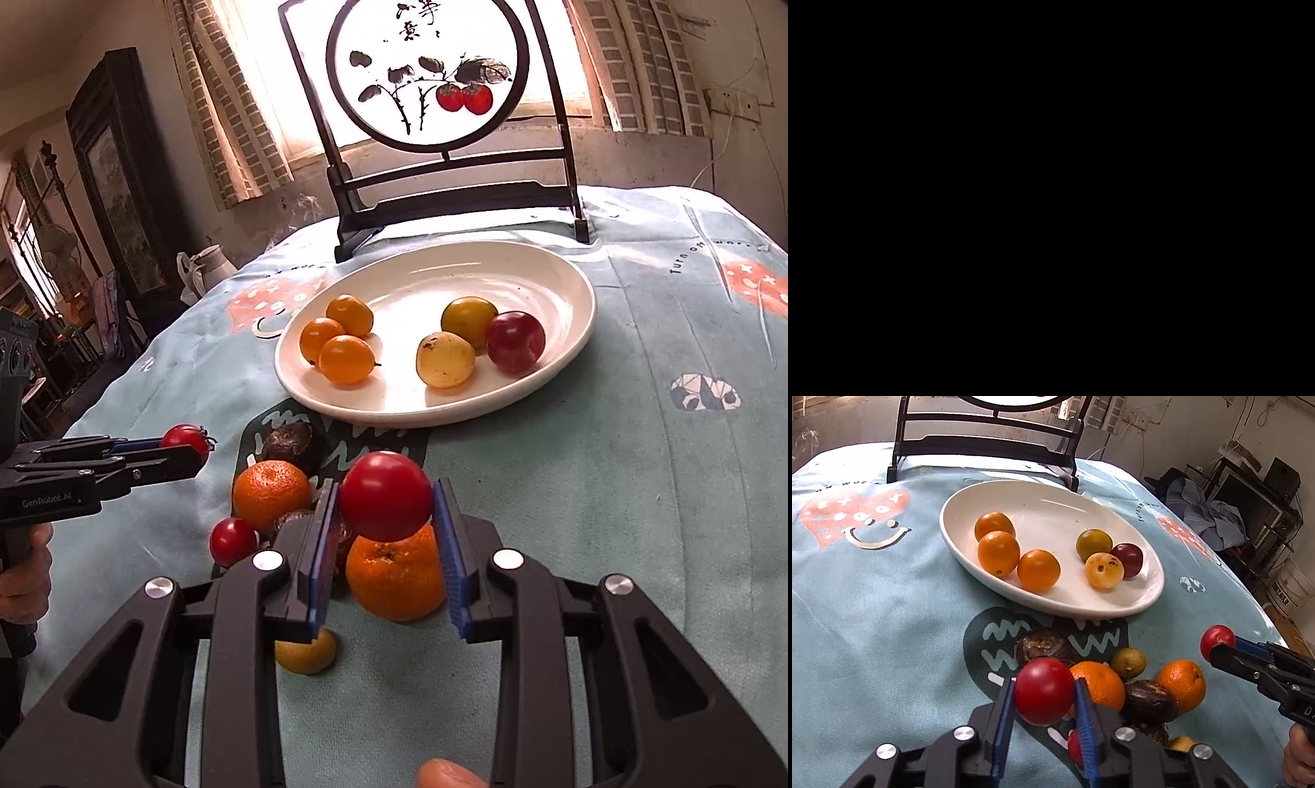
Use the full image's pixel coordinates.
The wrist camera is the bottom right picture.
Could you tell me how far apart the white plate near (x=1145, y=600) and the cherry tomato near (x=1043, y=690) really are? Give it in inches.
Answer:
6.5 in.
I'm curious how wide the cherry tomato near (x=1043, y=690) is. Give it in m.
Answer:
0.027 m.
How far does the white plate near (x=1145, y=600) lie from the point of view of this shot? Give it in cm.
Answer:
23.2 cm.
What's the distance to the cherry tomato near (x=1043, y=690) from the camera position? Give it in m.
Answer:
0.108 m.
